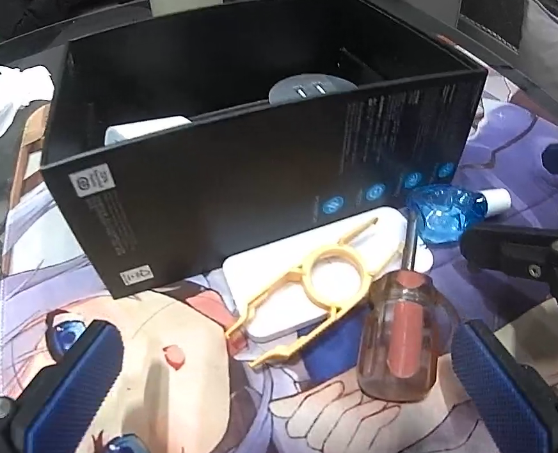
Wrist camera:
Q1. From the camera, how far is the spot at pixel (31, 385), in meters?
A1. That's 0.074 meters.

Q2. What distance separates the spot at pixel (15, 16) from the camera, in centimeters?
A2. Looks like 56.6 centimeters.

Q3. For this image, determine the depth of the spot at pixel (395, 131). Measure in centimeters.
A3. I'd say 14.8 centimeters.

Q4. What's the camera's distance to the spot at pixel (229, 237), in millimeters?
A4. Approximately 155 millimeters.

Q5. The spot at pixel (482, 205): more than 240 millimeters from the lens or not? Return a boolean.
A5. False

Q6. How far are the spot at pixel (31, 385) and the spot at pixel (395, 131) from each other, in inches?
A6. That's roughly 5.8 inches.

